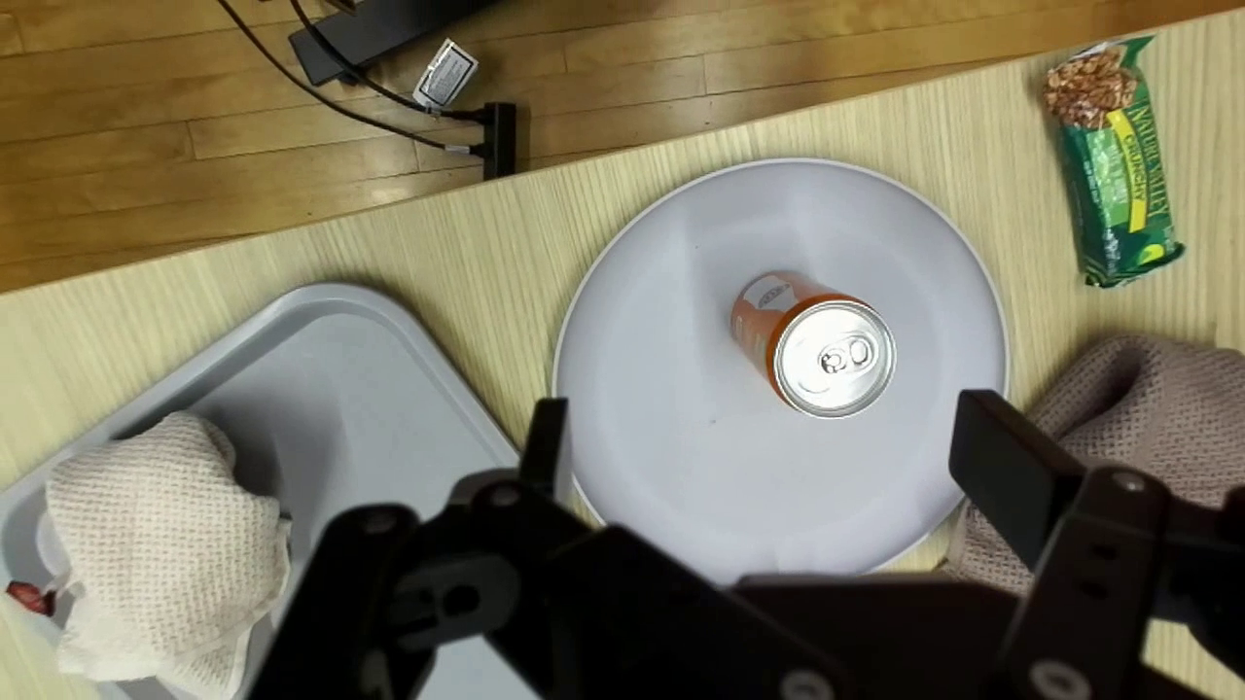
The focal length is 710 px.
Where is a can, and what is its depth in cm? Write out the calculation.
Pixel: (814, 338)
Edge pixels: (783, 399), (837, 291)
Span in pixels = sqrt((837 - 783)^2 + (399 - 291)^2) = 121 px
Real span: about 5.3 cm
Distance = focal length * real span / span in pixels = 710 * 5.3 / 121 = 31.1 cm
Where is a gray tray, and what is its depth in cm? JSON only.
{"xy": [326, 385], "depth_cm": 41.3}
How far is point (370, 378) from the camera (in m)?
0.41
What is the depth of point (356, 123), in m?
1.07
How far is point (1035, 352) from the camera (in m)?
0.43
